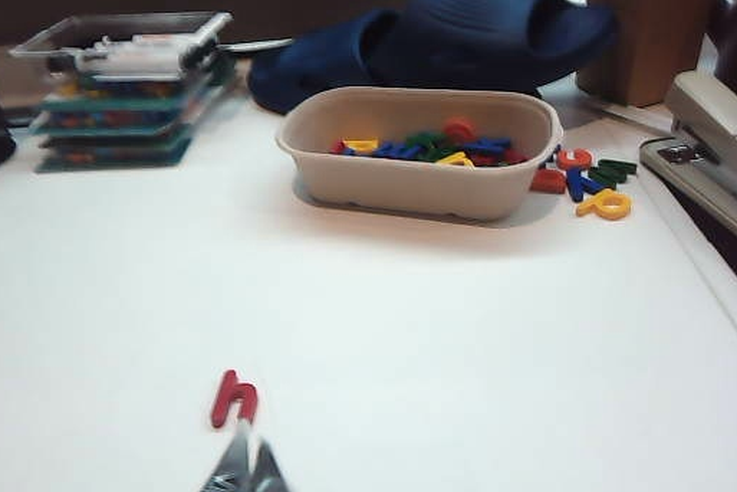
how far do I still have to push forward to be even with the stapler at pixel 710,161 About 32.7 centimeters.
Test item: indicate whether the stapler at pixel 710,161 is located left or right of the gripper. From what I can see, right.
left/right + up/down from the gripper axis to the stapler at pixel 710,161 It's 26.5 centimeters right and 12.1 centimeters down.
